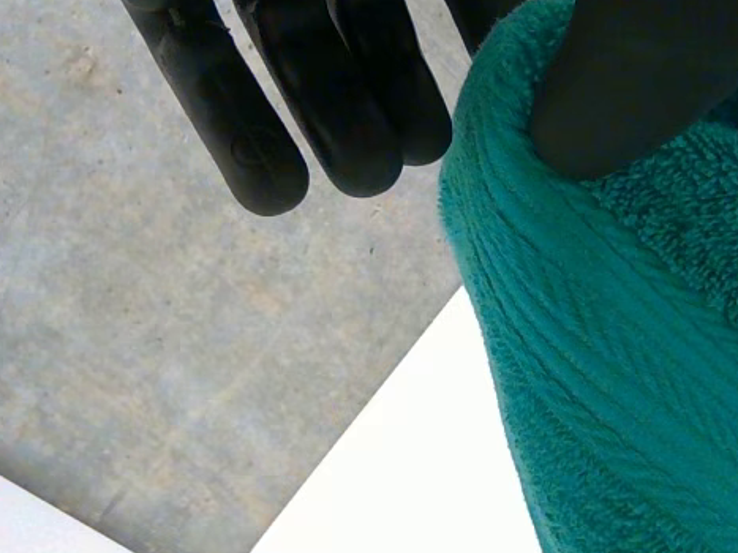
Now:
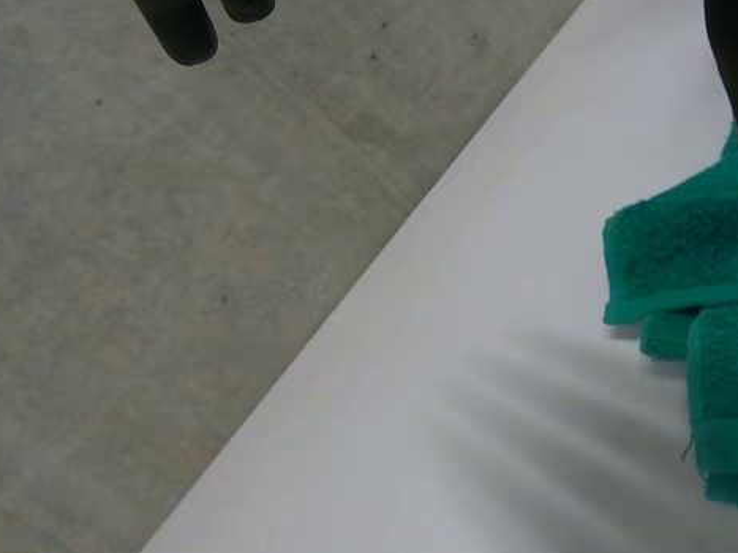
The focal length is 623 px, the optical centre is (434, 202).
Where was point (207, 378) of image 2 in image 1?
[356, 329]
